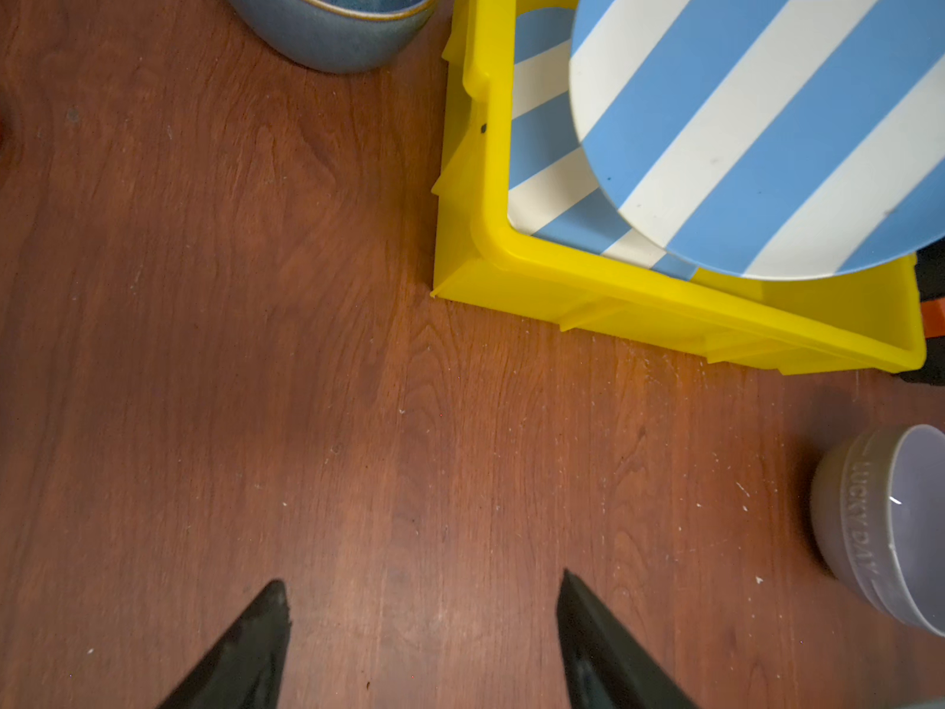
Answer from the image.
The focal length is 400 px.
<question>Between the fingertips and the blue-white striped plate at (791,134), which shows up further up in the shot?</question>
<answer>the blue-white striped plate at (791,134)</answer>
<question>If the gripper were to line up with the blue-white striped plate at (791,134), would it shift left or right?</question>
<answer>right</answer>
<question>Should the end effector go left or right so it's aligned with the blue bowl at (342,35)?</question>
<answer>left</answer>
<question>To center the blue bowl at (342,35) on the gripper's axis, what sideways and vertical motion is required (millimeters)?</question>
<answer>left by 39 mm, then up by 139 mm</answer>
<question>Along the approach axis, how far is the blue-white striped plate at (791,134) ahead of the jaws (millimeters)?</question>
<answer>159 mm</answer>
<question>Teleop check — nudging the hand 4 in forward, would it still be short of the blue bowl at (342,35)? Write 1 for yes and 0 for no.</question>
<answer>1</answer>
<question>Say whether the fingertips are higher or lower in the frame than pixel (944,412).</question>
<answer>lower</answer>
